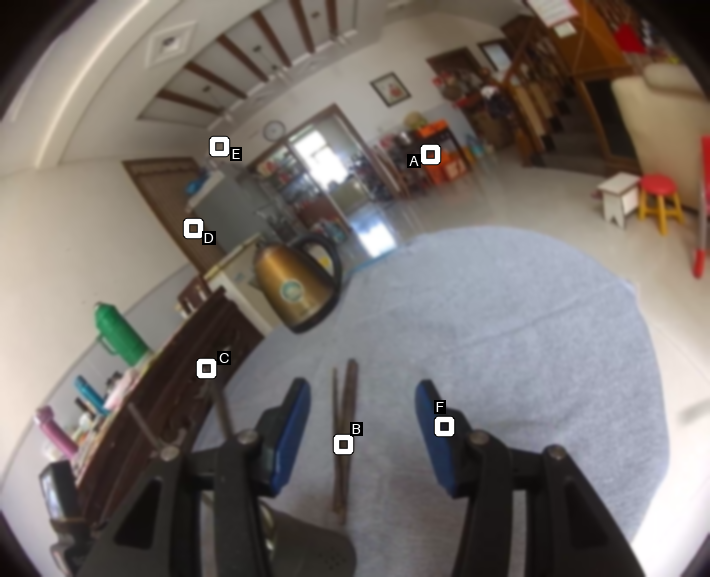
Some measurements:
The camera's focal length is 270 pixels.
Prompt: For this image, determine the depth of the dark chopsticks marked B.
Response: around 30 cm

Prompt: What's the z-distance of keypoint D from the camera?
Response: around 250 cm

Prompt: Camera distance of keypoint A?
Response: around 361 cm

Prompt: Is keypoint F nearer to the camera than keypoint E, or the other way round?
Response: keypoint F

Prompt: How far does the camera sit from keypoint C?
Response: around 72 cm

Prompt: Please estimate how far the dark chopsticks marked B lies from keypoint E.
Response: around 512 cm

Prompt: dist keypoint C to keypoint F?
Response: around 82 cm

